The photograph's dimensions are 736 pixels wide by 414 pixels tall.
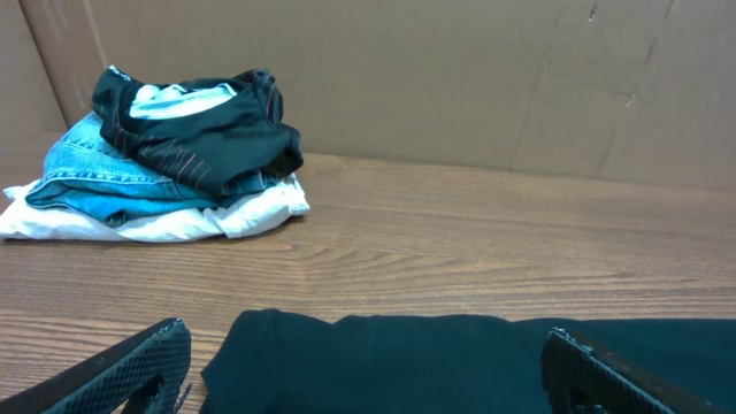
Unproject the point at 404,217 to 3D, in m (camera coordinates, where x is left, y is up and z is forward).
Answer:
(-0.042, -0.012, 0.467)

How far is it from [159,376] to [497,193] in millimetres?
521

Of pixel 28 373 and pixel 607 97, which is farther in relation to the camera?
pixel 607 97

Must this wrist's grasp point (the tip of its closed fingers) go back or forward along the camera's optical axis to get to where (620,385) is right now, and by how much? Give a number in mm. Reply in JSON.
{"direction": "back", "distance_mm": 28}

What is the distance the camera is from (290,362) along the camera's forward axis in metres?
0.251

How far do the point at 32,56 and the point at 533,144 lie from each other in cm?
79.9

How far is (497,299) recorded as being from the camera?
35.4 cm

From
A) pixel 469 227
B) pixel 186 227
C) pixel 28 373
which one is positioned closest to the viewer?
pixel 28 373

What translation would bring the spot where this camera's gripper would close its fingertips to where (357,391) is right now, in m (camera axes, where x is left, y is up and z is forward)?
(0.007, -0.082, 0.140)

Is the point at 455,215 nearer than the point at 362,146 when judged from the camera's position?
Yes

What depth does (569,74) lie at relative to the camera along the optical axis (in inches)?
21.37

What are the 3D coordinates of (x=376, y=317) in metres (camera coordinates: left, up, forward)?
(-0.005, -0.089, 0.303)

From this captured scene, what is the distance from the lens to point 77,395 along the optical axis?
0.197 feet

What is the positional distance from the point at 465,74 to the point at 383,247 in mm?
306

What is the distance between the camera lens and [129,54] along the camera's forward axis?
0.569 m

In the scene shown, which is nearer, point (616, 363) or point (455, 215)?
point (616, 363)

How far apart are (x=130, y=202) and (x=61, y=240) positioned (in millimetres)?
87

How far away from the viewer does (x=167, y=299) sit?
321mm

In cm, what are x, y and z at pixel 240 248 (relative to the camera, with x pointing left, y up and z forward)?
(13.5, -4.2, 38.9)

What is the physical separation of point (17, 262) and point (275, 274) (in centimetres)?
23.7

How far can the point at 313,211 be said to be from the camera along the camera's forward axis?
1.520 ft

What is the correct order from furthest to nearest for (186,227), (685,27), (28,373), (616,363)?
(685,27)
(186,227)
(28,373)
(616,363)

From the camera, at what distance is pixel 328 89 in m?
0.575

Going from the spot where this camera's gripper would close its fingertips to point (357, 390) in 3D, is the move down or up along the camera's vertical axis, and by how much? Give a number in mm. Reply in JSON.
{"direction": "down", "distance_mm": 82}

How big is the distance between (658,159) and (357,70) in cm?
50.8

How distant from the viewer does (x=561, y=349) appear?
87 mm

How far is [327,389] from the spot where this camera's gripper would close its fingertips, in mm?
162
